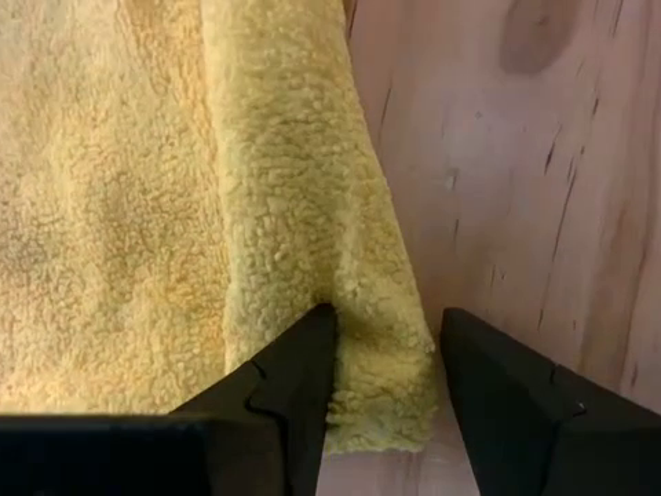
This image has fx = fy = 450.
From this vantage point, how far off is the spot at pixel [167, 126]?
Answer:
Approximately 11.2 cm.
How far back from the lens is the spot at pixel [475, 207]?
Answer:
Approximately 9.9 cm.
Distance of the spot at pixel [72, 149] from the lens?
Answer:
Approximately 11.6 cm.
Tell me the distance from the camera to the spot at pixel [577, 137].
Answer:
Approximately 9.5 cm.
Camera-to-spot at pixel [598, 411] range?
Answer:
Approximately 5.8 cm.
